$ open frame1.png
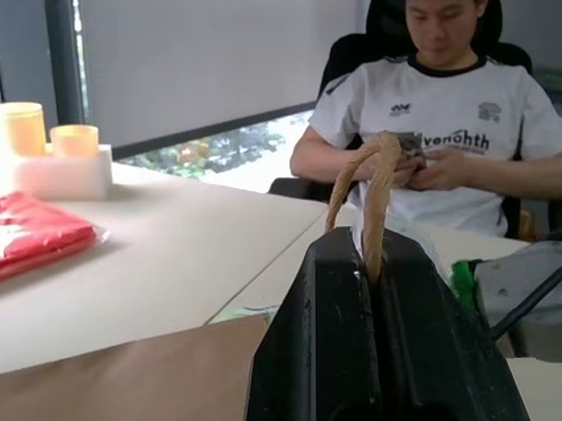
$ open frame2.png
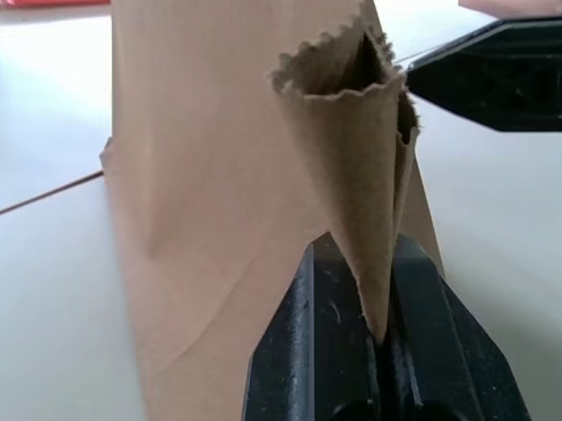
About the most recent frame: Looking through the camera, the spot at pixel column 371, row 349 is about six centimetres away.
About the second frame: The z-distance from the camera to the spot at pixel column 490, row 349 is six centimetres.
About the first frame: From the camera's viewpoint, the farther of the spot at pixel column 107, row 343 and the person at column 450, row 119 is the person at column 450, row 119.
